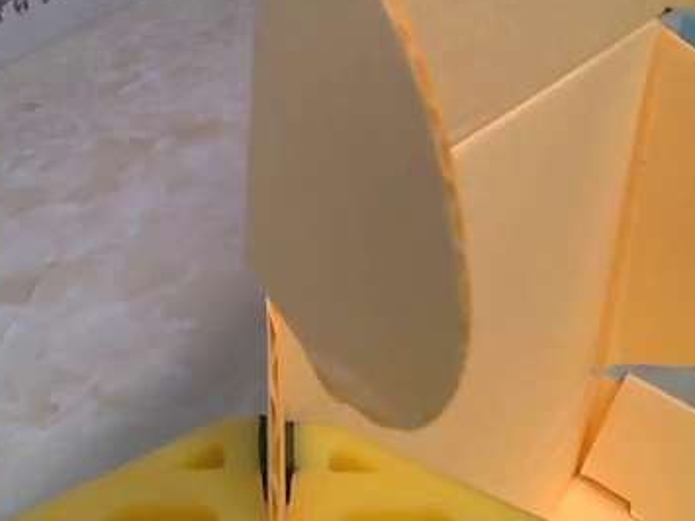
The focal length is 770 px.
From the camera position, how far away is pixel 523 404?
17.9cm

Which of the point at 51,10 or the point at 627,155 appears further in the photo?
the point at 51,10

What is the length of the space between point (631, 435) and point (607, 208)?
8.5 cm

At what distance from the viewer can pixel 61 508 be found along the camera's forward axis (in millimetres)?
70

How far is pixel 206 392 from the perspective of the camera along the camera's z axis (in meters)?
0.316

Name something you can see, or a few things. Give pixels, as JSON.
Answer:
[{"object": "box", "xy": [521, 98]}]

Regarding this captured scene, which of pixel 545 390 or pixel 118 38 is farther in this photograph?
pixel 118 38

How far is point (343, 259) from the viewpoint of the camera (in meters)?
0.065

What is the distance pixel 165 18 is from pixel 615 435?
1.758 feet

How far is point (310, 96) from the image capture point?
61 mm

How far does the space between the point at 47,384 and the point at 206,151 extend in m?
0.188

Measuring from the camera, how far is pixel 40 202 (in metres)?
0.431

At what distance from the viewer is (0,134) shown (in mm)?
499

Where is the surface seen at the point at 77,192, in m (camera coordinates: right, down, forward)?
(-0.157, -0.039, 0.436)

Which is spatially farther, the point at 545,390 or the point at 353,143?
the point at 545,390

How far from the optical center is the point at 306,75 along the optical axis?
6.1 cm

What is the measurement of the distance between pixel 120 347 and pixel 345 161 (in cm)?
29.8

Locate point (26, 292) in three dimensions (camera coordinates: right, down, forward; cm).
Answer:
(-15.8, 1.6, 37.0)
